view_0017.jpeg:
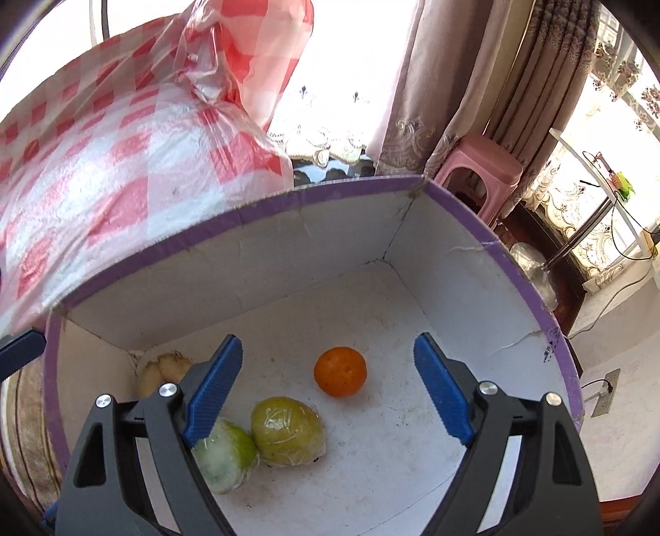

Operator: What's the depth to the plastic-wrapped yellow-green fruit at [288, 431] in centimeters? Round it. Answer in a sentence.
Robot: The z-distance from the camera to the plastic-wrapped yellow-green fruit at [288, 431] is 16cm.
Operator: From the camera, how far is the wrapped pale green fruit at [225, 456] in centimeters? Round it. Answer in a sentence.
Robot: In this image, the depth of the wrapped pale green fruit at [225, 456] is roughly 12cm.
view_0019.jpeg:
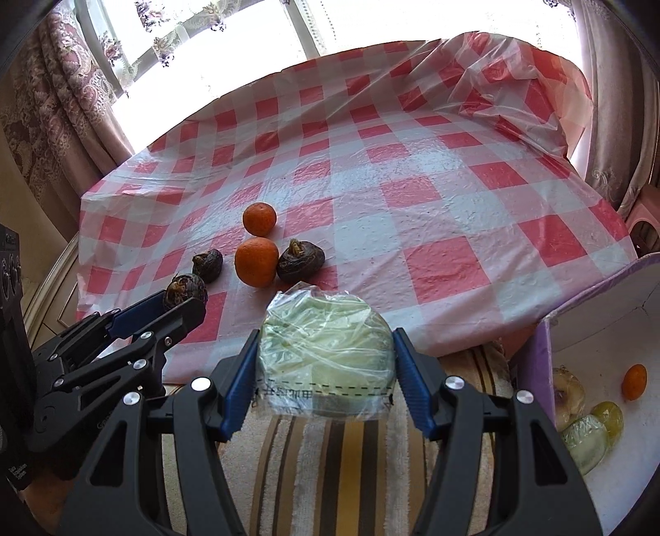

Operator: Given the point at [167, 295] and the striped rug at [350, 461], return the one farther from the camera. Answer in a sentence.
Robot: Between the point at [167, 295] and the striped rug at [350, 461], the one lying at greater depth is the point at [167, 295].
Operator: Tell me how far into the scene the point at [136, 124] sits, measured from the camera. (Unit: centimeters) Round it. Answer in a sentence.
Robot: Along the camera's viewing axis, the point at [136, 124] is 55cm out.
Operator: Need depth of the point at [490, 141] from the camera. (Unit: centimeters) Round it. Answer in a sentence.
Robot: The camera is separated from the point at [490, 141] by 28cm.
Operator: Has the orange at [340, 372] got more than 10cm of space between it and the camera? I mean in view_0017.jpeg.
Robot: yes
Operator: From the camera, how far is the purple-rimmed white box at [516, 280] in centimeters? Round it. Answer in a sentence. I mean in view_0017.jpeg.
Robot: Measured from the camera, the purple-rimmed white box at [516, 280] is 15cm away.
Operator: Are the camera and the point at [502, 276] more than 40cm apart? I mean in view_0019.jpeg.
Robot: no
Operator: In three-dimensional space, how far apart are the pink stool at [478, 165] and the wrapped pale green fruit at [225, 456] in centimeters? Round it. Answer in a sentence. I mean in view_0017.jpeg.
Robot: distance from the pink stool at [478, 165] to the wrapped pale green fruit at [225, 456] is roughly 101cm
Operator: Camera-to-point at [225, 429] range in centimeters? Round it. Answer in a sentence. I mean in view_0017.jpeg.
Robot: The point at [225, 429] lies at roughly 14cm from the camera.
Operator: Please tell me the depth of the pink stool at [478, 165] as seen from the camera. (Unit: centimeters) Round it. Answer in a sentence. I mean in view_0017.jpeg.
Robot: Relative to the camera, the pink stool at [478, 165] sits at a depth of 75cm.
